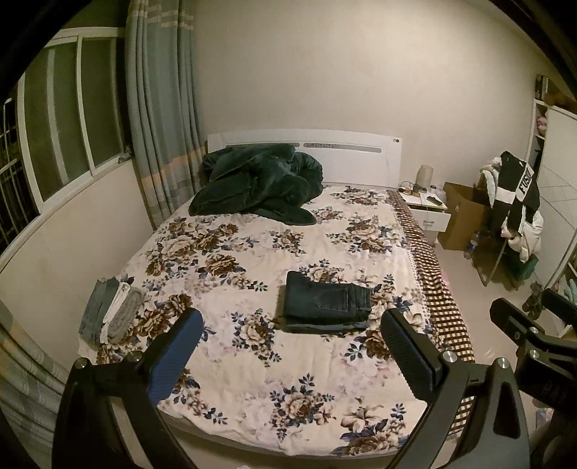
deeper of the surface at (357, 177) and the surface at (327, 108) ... the surface at (357, 177)
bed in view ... yes
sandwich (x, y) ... not visible
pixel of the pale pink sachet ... pale pink sachet not found
